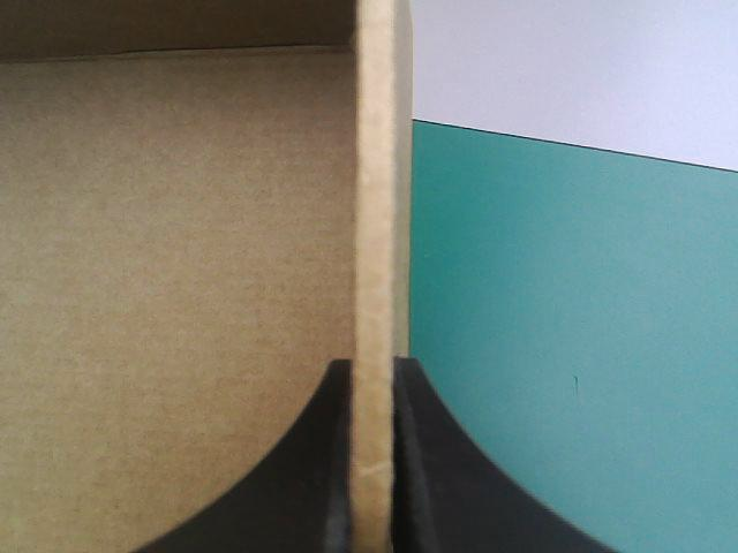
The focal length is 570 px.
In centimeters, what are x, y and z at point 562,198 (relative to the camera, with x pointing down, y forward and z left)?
(-4.4, 49.0, -16.6)

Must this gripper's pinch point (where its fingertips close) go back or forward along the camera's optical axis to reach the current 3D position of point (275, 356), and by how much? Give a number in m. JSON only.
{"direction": "forward", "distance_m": 0.055}

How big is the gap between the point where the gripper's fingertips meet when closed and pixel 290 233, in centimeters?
7.3

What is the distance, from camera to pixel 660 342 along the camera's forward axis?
417 millimetres

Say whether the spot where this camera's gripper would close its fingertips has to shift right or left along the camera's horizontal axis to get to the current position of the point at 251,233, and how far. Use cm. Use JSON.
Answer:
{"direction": "left", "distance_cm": 3.8}

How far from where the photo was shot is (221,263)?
0.181 metres

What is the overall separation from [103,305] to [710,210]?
0.441 metres

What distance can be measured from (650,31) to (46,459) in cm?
57.9

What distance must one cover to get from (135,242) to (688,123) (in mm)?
465

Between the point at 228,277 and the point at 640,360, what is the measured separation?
1.128ft

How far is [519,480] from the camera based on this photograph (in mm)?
397

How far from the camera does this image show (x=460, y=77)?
57.6 cm

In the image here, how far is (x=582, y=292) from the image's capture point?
0.452 meters

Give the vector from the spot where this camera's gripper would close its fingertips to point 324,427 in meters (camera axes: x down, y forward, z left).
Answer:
(-0.004, -0.033, 0.008)

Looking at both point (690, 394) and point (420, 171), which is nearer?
point (690, 394)

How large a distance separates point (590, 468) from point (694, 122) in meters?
0.296

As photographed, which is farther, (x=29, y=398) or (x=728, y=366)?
(x=728, y=366)

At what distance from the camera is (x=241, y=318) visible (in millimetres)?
180

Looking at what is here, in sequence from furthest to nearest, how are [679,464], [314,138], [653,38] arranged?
[653,38] → [679,464] → [314,138]

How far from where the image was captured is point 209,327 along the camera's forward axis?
7.12 inches

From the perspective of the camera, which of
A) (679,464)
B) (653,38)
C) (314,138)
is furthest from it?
(653,38)

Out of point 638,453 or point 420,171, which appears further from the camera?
point 420,171

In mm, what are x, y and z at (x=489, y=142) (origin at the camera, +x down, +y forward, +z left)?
(-102, 538, -115)

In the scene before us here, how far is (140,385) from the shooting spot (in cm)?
18.3

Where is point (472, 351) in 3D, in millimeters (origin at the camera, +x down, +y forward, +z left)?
(81, 453, -83)

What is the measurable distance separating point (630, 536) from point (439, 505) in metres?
0.365

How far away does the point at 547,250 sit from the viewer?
47.4cm
